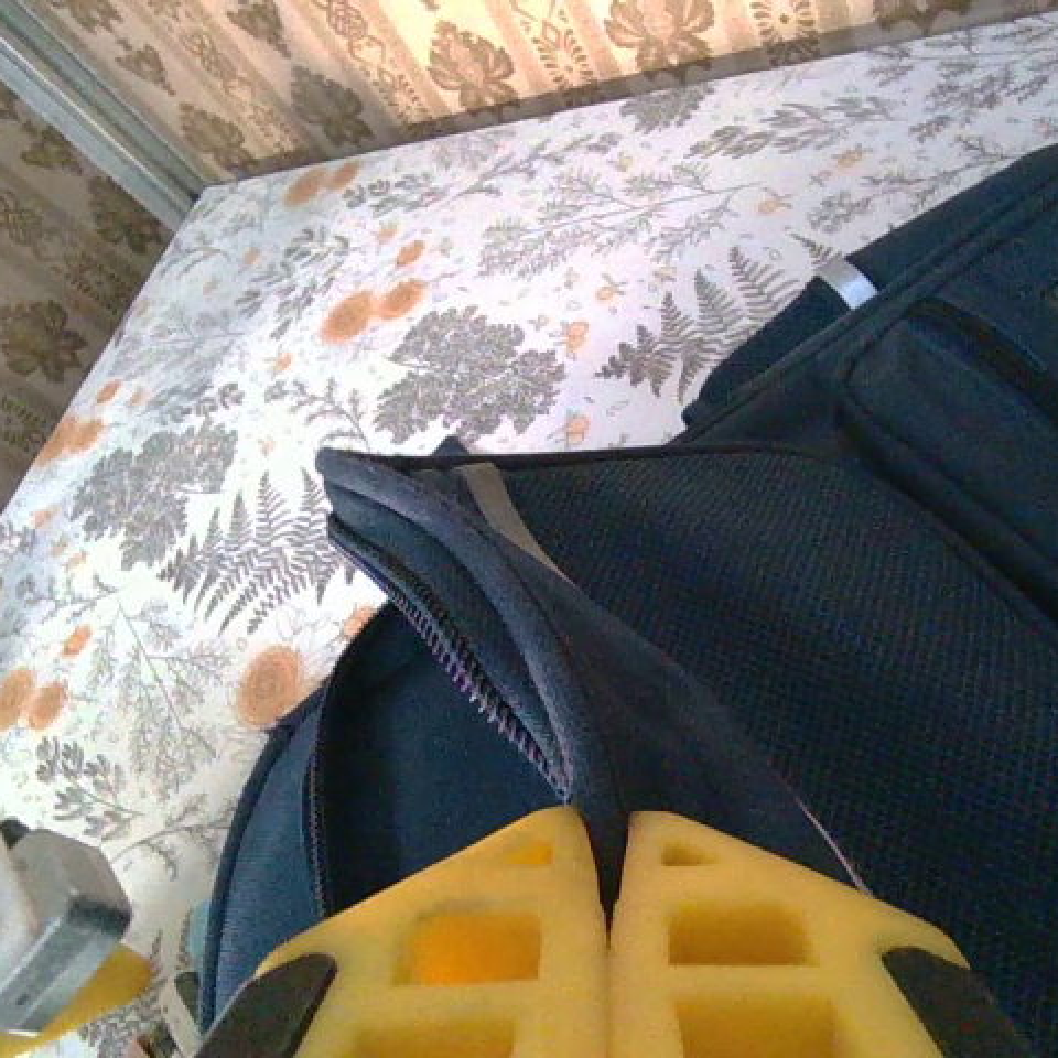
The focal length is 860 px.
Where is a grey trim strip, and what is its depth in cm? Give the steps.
Pixel: (109, 122)
Opposite edges: (43, 118), (88, 67)
Apparent size = √((88 - 43)² + (118 - 67)²) = 68 px
True size ≈ 5.5 cm
Depth = focal length × true size / apparent size = 860 × 5.5 / 68 = 69.6 cm
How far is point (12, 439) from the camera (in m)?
0.690
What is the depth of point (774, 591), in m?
0.179
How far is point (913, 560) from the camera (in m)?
0.189
